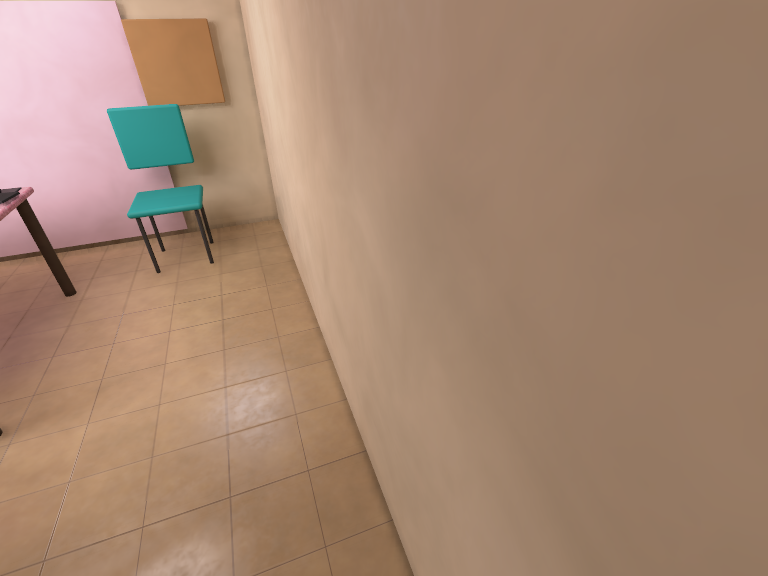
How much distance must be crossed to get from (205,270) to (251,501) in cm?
195.8

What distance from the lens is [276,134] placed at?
7.872 feet

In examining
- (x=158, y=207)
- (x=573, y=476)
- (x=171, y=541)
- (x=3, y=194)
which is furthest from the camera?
(x=158, y=207)

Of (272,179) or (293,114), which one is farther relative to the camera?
(272,179)

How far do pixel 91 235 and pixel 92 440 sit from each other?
2.204 m

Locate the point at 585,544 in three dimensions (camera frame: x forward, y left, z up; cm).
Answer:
(40.9, -21.1, -26.8)

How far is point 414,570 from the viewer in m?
1.245

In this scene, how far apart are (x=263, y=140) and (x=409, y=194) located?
3149 mm

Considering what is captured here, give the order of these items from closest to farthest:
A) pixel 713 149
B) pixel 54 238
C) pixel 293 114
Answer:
1. pixel 713 149
2. pixel 293 114
3. pixel 54 238

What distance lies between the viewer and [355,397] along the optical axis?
1638 millimetres

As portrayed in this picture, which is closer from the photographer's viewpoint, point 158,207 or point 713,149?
point 713,149

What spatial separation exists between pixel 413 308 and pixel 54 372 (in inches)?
90.06

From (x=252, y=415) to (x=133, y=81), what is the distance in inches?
103.30

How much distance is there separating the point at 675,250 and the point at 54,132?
380.2 centimetres

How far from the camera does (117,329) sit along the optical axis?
2.384m

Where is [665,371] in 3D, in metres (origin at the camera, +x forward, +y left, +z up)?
(0.282, -0.203, -0.060)

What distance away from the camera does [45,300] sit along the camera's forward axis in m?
2.670

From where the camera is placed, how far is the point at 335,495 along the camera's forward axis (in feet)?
4.900

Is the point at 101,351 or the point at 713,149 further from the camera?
the point at 101,351

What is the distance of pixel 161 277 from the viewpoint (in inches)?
114.03

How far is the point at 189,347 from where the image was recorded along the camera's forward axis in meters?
2.230

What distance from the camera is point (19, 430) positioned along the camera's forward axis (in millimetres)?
1776

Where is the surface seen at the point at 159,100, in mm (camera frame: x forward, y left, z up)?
(2934, 1685, 1407)
